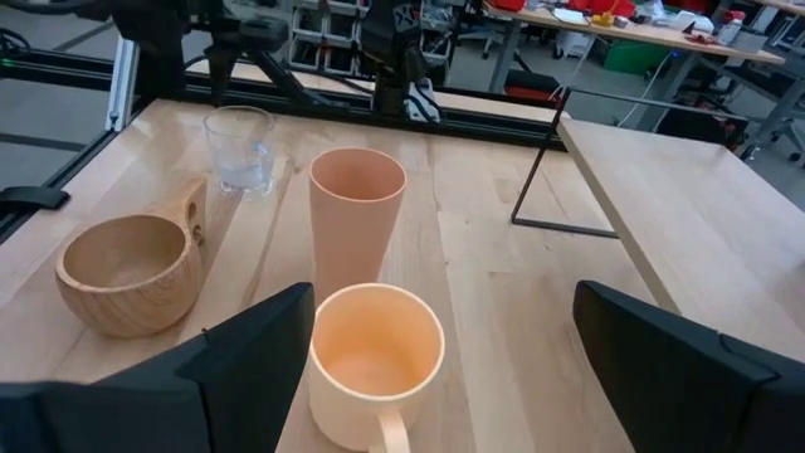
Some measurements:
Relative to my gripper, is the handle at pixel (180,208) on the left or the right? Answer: left
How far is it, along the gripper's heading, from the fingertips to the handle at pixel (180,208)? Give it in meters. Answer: approx. 0.238 m
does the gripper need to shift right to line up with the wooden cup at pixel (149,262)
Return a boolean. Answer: false
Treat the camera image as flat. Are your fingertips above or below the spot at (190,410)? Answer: above
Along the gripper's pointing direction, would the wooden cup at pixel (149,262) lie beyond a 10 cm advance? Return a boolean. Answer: true
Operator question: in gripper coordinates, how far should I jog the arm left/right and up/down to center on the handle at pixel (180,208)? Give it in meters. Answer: left 0.206 m, then down 0.051 m
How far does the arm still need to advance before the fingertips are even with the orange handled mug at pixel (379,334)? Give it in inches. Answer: approx. 6.4 in
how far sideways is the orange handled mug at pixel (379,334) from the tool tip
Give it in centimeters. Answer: left 3.0 cm
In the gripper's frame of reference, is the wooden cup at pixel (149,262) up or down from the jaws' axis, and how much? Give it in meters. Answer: down 0.097 m
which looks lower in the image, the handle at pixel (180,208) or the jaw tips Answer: the jaw tips
